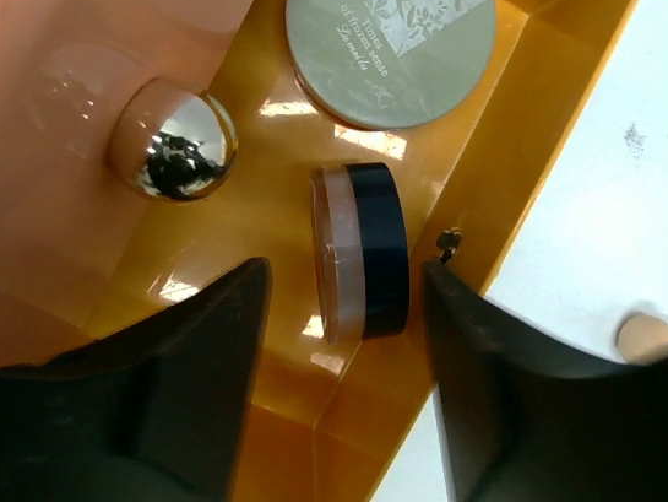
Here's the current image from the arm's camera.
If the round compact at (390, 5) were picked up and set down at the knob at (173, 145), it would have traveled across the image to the left.
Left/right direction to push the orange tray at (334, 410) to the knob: left.
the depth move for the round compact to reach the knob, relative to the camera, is closer
